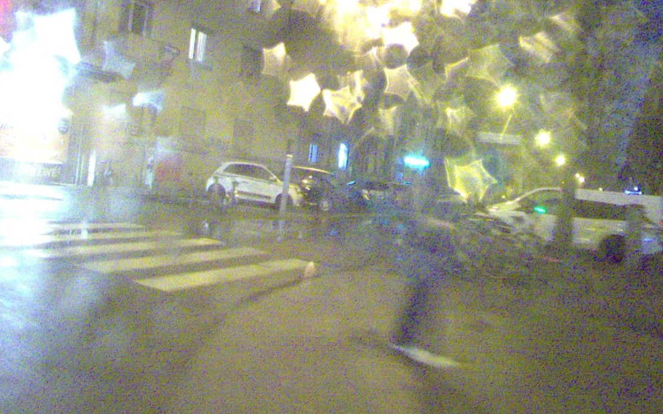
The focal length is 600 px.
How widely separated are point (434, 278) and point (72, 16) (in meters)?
18.8

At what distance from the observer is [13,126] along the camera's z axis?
17.3 meters

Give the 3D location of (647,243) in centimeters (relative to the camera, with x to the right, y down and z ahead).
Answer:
(780, 86, 1507)

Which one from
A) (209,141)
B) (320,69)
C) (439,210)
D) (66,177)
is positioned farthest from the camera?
(320,69)

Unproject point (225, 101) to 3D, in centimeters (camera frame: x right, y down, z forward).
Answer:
(-491, -471, 2712)

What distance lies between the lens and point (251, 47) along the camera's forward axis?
28.5m

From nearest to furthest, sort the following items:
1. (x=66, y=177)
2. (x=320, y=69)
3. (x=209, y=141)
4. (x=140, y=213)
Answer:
1. (x=140, y=213)
2. (x=66, y=177)
3. (x=209, y=141)
4. (x=320, y=69)

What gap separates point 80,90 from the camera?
19430 mm

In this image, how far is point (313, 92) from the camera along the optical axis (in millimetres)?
34991

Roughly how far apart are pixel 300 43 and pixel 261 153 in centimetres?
594

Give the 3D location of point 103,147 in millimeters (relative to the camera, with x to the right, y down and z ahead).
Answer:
(-7891, -1992, 20328)

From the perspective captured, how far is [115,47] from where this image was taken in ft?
66.4

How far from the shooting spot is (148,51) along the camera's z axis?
68.4ft

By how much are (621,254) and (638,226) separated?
1.93 meters

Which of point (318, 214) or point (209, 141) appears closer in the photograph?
point (318, 214)

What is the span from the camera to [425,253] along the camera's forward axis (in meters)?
5.05

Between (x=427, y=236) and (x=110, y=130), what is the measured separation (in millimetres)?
18454

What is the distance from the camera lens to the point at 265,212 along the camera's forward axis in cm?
1946

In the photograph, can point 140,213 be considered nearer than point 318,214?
Yes

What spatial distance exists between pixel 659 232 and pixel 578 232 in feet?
6.04

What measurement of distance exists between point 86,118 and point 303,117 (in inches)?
569

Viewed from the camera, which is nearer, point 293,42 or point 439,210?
point 439,210

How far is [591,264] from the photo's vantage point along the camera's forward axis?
13989mm
